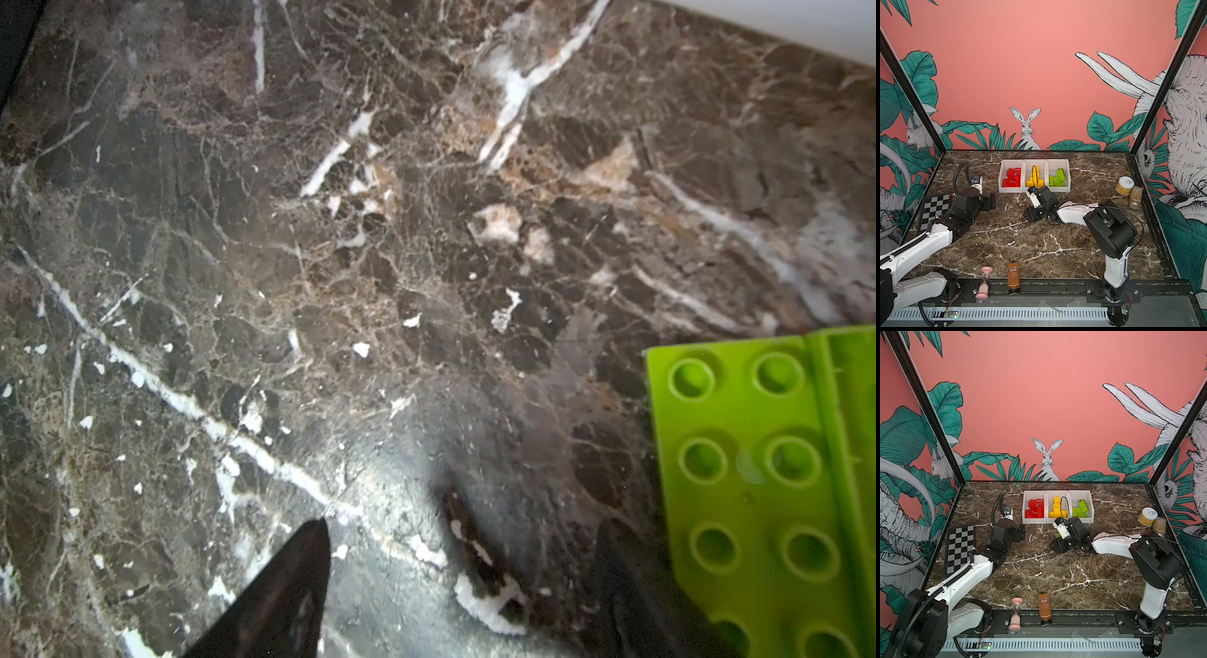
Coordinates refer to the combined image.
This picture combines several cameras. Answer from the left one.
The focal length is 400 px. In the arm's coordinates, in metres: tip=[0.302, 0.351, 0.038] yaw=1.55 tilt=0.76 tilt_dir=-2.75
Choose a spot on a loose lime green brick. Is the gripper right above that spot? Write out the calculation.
Loose lime green brick: pixel (848, 485)
Going straight down, the gripper lands at: (482, 518)
Offset right in the image ≈ 0.079 m
Offset up in the image ≈ 0.015 m
Image right, in the arm's axes = (cos(yaw), sin(yaw)) = (cos(1.55), sin(1.55)) = (0.021, 1.000)
Image up, in the arm's axes = (-sin(yaw), cos(yaw)) = (-1.000, 0.021)
Move = offset right × image right + offset up × image up = 0.079 × (0.021, 1.000) + 0.015 × (-1.000, 0.021) = (-0.013, 0.079) m
Target = tip + move = (0.302, 0.351) + (-0.013, 0.079) = (0.289, 0.430) m
Distance to move = √((-0.013)² + 0.079²) = 0.080 m
Lined up (within 0.02 m)? 0.080 ≥ 0.02, so no
